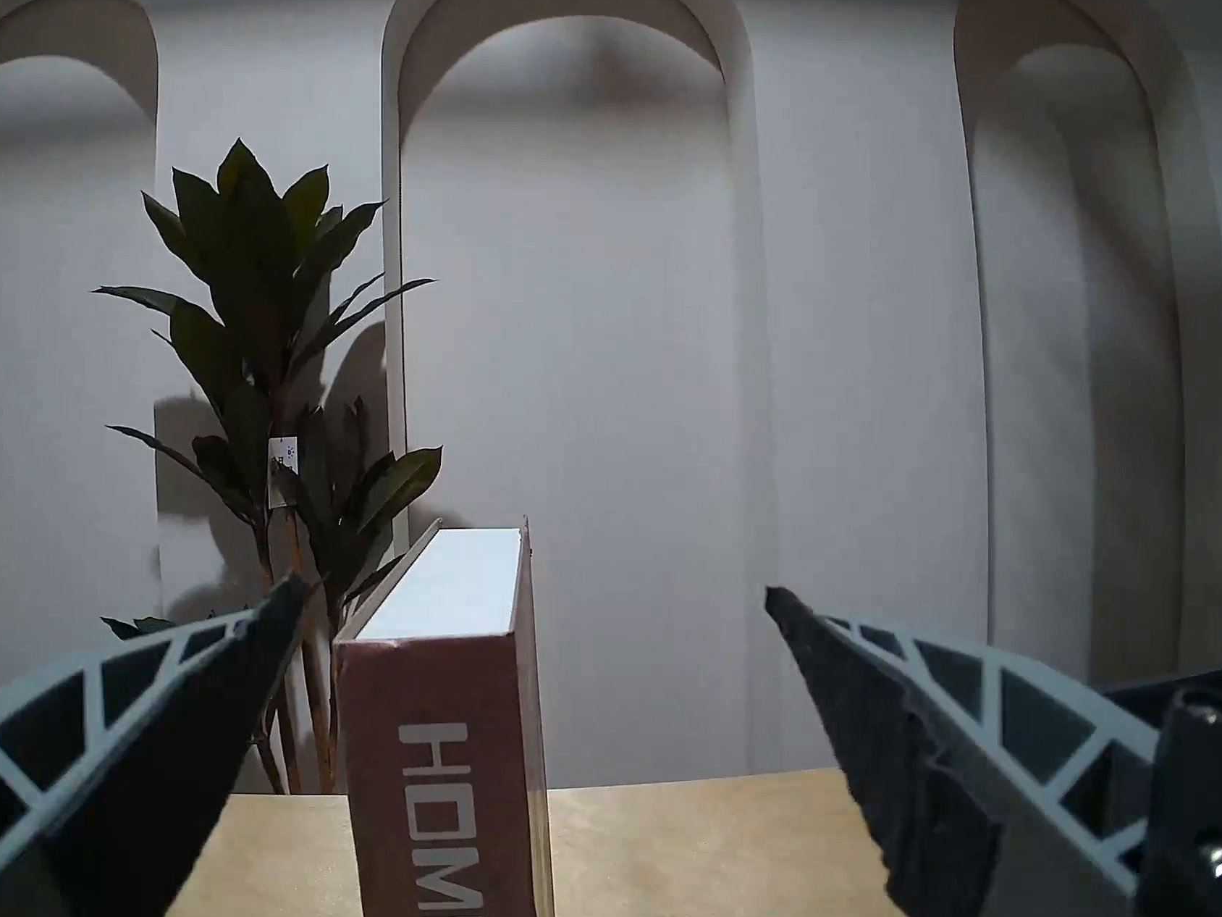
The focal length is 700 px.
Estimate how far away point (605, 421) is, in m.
1.64
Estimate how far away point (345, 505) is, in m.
1.35
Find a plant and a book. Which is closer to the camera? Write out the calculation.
Plant: at (263, 248), depth ≈ 113.5 cm
Book: at (437, 658), depth ≈ 14.8 cm
Comparison: 14.8 < 113.5
Answer: book
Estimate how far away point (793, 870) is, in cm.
43.6
